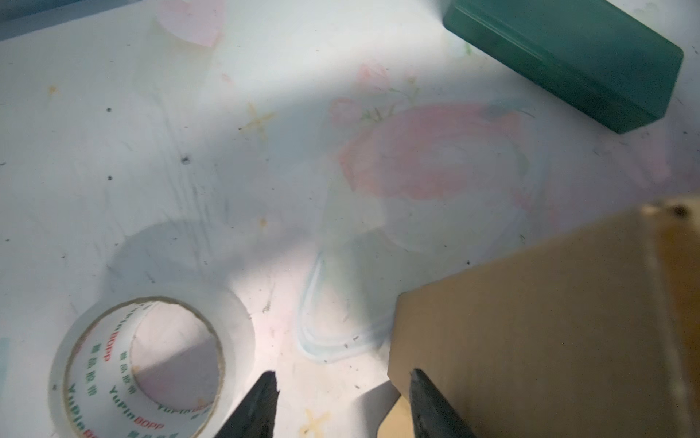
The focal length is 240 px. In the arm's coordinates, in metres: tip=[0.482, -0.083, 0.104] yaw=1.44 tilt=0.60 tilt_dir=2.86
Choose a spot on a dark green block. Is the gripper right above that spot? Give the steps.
Dark green block: at (577, 46)
Going straight down, the gripper lands at: (325, 327)
Offset right in the picture: about 0.203 m
Offset up in the picture: about 0.209 m
Picture right, in the arm's axes = (cos(yaw), sin(yaw)) = (cos(1.44), sin(1.44)) = (0.130, 0.991)
Picture up, in the arm's axes = (-sin(yaw), cos(yaw)) = (-0.991, 0.130)
Move = offset right * picture right + offset up * picture up = 0.203 * (0.130, 0.991) + 0.209 * (-0.991, 0.130) = (-0.181, 0.228) m
New position = tip + move = (0.482, -0.083) + (-0.181, 0.228) = (0.301, 0.145) m
Length of the move = sqrt((-0.181)^2 + 0.228^2) = 0.291 m
Lined up (within 0.02 m)? 0.291 >= 0.02, so no
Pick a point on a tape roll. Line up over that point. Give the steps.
Tape roll: at (100, 405)
Going straight down, the gripper lands at: (325, 327)
Offset right in the picture: about -0.131 m
Offset up in the picture: about -0.030 m
Picture right, in the arm's axes = (cos(yaw), sin(yaw)) = (cos(1.44), sin(1.44)) = (0.130, 0.991)
Picture up, in the arm's axes = (-sin(yaw), cos(yaw)) = (-0.991, 0.130)
Move = offset right * picture right + offset up * picture up = -0.131 * (0.130, 0.991) + (-0.030) * (-0.991, 0.130) = (0.013, -0.134) m
New position = tip + move = (0.482, -0.083) + (0.013, -0.134) = (0.495, -0.217) m
Length of the move = sqrt(0.013^2 + (-0.134)^2) = 0.135 m
Lined up already (within 0.02 m)? 0.135 >= 0.02, so no
